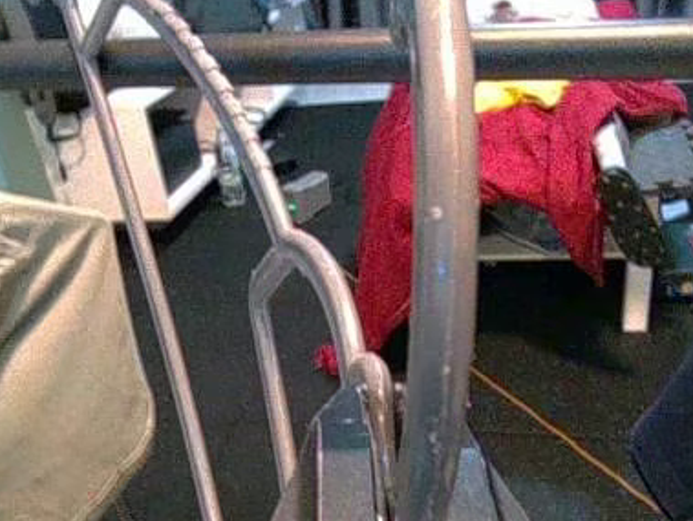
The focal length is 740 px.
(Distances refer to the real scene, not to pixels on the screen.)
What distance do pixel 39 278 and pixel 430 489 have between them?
16.55 inches

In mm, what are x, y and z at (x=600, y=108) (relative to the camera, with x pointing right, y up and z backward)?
(411, 245, -1244)

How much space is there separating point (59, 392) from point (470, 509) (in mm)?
435

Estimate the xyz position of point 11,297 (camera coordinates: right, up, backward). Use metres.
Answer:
(-0.194, -0.021, -0.424)

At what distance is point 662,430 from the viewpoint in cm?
48.7

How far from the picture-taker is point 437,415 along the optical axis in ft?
0.22

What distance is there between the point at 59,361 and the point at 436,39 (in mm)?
446

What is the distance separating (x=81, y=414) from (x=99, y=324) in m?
0.06

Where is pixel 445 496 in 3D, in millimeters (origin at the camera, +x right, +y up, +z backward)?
(9, -23, -71)

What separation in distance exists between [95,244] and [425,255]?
453 millimetres

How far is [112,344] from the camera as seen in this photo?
50.7 centimetres

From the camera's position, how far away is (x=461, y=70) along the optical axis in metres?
0.06

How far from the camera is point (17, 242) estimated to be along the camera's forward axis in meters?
0.42

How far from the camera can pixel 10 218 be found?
41.9 cm

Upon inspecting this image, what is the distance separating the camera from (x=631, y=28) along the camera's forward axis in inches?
8.80

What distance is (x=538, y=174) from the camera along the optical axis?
4.102 feet

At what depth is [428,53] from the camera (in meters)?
0.06
